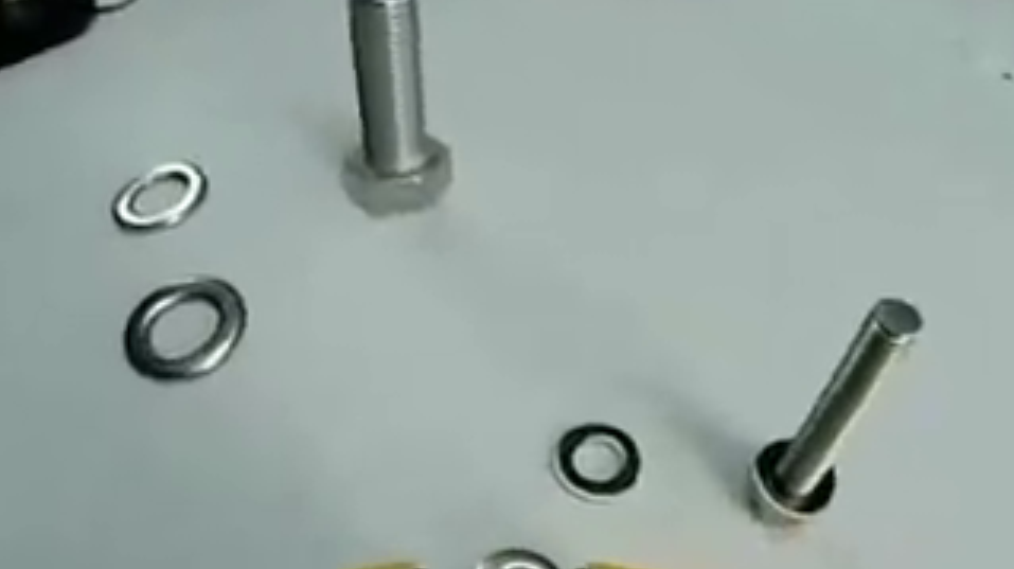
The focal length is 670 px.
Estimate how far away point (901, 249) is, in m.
0.190
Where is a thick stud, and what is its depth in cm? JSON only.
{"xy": [389, 96], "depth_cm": 18.4}
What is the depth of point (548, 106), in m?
0.250
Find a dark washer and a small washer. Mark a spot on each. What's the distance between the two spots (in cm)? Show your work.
Dark washer: at (599, 459), depth ≈ 14.2 cm
Small washer: at (160, 195), depth ≈ 21.5 cm
Offset in the image plane ≈ 15.3 cm
Depth offset = 21.5 − 14.2 = 7.3 cm
Straight-line distance = √(offset in the image plane² + depth offset²) = √(15.3² + 7.3²) = 17.0 cm
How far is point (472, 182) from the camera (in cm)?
21.5
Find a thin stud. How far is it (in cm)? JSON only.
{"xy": [834, 408], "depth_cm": 10.5}
